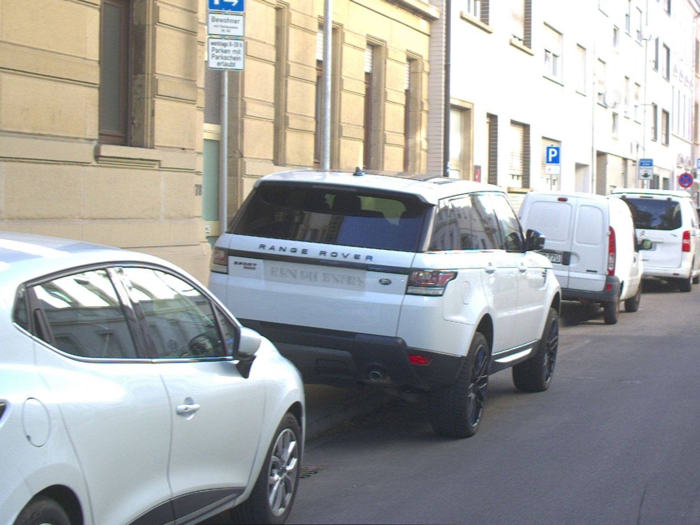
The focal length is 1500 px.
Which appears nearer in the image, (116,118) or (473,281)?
(473,281)

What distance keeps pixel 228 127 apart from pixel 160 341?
10.9m

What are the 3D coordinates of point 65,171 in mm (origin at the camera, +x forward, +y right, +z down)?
(12264, -2334, -745)

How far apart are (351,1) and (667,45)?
125 ft

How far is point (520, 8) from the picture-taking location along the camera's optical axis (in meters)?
31.4

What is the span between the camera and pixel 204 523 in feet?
20.8

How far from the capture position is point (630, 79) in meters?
49.2

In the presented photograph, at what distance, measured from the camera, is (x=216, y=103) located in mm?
15891

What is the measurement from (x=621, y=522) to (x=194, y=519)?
8.58 ft

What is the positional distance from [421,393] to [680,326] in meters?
10.9

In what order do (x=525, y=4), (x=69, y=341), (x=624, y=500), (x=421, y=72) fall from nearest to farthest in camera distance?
(x=69, y=341), (x=624, y=500), (x=421, y=72), (x=525, y=4)

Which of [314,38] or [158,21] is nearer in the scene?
[158,21]

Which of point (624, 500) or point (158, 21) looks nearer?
point (624, 500)

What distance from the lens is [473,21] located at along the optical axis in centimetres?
2745

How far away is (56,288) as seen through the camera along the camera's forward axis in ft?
17.9

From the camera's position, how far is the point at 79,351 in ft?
18.0

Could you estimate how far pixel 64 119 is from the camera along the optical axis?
40.2ft

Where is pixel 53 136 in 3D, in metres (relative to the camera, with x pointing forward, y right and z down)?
(12.04, -2.39, -1.01)

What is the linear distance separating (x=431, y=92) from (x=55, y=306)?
20.7 metres

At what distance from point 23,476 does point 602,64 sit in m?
40.3

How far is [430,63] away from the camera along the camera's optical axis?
26.0 metres

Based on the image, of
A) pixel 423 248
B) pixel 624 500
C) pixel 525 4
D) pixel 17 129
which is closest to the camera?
pixel 624 500

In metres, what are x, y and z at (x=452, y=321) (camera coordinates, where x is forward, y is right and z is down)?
(10.06, 0.69, 0.39)
